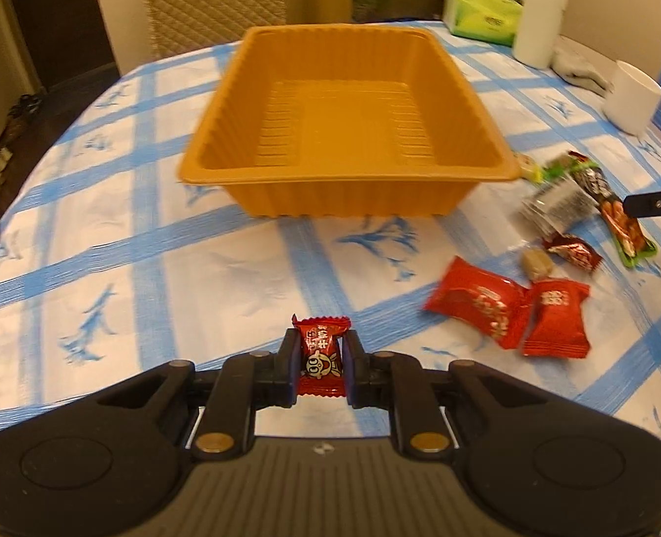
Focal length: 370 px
### If I'm looking through this camera, how far away is point (429, 327)? Measure in inches. Answer in JSON.
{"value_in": 8.6}

### From the viewpoint of this shot, is point (184, 346) under 4.4 inches away? Answer in JSON.
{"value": false}

### Find out if point (439, 97) is farther than 20 inches from the camera
Answer in JSON.
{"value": false}

### Do you think point (408, 113) or point (629, 357) is closer to the camera? Answer in JSON.
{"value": "point (629, 357)"}

### How far does point (484, 63) lie from the point of view of this shot? Measure in inches. Answer in JSON.
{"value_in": 17.6}

### Work out how far point (55, 469) is from the camera's viewpoint. Measure in inches. Answer in JSON.
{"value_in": 1.7}

### Determine the distance from point (439, 97) to point (408, 113). Measure in inches. Answer in JSON.
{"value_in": 1.9}

### If I drew a straight line from point (429, 327) to point (184, 346), how long would it be? Measure in inches. Answer in JSON.
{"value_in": 6.0}

